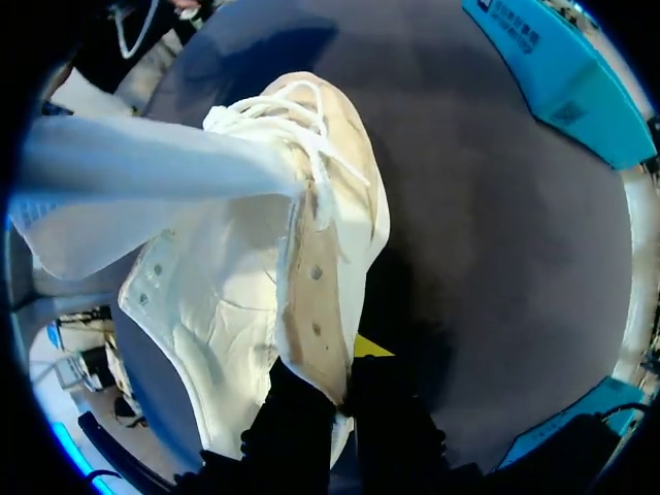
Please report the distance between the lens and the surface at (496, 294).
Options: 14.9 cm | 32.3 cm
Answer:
14.9 cm
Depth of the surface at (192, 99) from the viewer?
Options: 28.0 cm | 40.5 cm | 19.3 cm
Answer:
19.3 cm
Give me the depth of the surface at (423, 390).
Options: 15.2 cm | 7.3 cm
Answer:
15.2 cm
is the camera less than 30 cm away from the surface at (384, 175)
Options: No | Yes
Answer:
Yes
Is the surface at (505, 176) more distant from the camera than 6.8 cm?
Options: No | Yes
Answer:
Yes
